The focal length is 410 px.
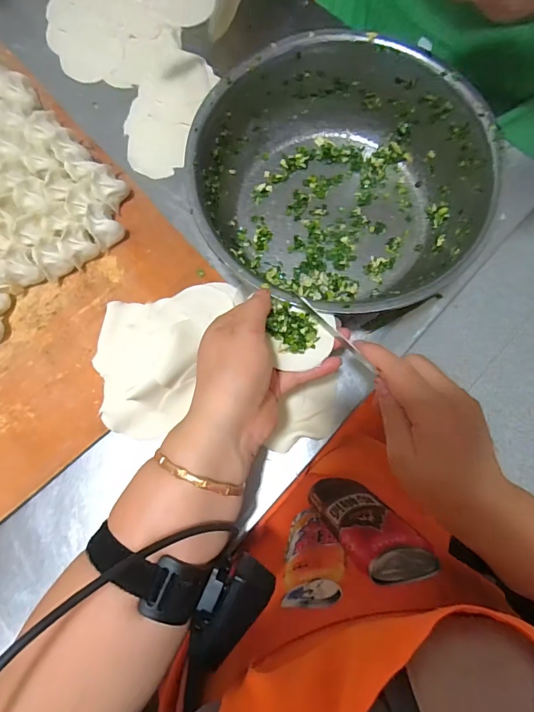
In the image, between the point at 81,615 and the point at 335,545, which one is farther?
the point at 335,545

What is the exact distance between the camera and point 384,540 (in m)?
0.369

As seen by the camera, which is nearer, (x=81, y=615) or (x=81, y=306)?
(x=81, y=615)

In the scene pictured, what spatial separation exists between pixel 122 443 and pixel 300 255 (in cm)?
26.6

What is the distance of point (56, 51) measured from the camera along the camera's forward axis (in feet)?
1.650

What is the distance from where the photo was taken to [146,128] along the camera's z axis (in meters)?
0.475

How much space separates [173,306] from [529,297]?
1060mm

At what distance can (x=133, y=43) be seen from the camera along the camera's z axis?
0.498 meters

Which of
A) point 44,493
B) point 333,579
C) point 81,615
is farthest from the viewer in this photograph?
point 44,493

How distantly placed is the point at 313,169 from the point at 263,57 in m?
0.114

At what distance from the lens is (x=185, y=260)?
17.16 inches

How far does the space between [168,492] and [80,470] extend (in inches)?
7.30

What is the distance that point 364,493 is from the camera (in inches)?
17.14

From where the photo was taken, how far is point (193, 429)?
10.45 inches

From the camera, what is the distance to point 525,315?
1108 millimetres

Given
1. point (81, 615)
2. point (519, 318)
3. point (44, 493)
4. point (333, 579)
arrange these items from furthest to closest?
point (519, 318)
point (44, 493)
point (333, 579)
point (81, 615)

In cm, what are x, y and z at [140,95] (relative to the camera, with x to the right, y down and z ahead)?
(-15.0, -31.0, 48.7)

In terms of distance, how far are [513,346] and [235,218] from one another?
0.872m

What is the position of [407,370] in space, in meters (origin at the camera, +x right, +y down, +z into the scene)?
(0.097, 0.010, 0.285)

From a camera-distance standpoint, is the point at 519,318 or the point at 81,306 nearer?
the point at 81,306

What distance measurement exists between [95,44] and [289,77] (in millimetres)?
268

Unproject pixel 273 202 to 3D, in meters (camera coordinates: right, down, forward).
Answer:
(0.007, -0.169, 0.452)

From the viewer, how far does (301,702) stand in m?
0.211
